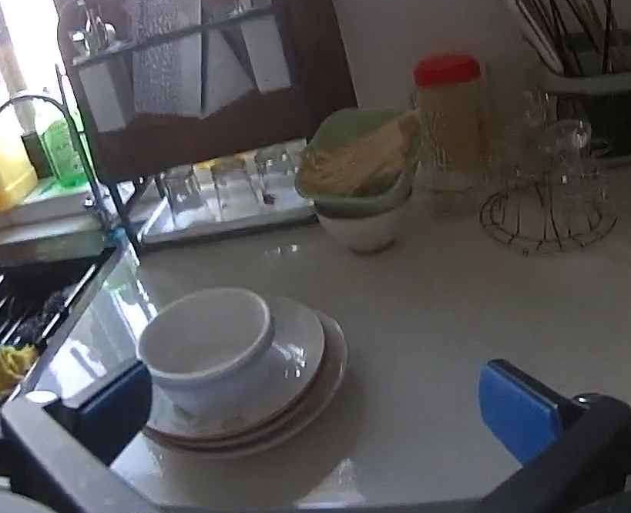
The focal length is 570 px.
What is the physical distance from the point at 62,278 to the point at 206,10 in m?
0.50

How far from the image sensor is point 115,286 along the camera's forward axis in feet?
2.44

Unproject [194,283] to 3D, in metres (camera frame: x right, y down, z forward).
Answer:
(-0.152, 0.034, 0.706)

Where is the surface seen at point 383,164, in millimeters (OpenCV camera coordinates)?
(72, -97, 597)

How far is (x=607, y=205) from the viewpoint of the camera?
63.6 cm

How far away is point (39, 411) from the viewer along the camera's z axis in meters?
0.09

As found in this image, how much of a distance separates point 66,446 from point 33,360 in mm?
772

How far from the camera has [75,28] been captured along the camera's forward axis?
0.67 meters

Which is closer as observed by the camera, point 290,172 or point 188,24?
point 188,24

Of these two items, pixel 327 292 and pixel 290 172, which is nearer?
pixel 327 292

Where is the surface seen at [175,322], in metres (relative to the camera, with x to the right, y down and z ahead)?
(-0.128, 0.060, 0.509)

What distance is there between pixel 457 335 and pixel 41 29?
0.95 meters

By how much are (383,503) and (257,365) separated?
14.4 centimetres

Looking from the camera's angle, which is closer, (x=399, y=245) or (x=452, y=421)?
(x=452, y=421)

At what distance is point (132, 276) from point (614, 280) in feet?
1.97

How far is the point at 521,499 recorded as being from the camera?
0.06 m

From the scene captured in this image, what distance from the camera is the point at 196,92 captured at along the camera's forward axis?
0.69 meters

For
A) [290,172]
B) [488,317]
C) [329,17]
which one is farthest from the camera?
[290,172]

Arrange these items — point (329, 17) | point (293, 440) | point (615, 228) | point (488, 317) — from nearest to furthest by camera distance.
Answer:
point (293, 440)
point (488, 317)
point (615, 228)
point (329, 17)

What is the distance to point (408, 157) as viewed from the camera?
0.59 meters

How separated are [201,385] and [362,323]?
19.8cm

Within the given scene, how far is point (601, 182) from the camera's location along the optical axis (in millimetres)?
541

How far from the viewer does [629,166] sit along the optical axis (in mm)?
705
